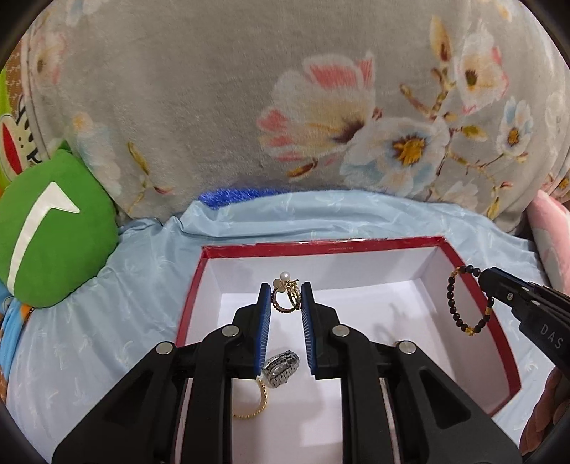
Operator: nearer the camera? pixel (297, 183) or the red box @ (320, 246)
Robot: red box @ (320, 246)
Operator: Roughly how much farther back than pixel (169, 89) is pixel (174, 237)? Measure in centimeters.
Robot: 11.7
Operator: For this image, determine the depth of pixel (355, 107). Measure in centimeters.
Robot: 27.6
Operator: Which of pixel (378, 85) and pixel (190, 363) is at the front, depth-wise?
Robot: pixel (190, 363)
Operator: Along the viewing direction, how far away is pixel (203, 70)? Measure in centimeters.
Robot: 22.3
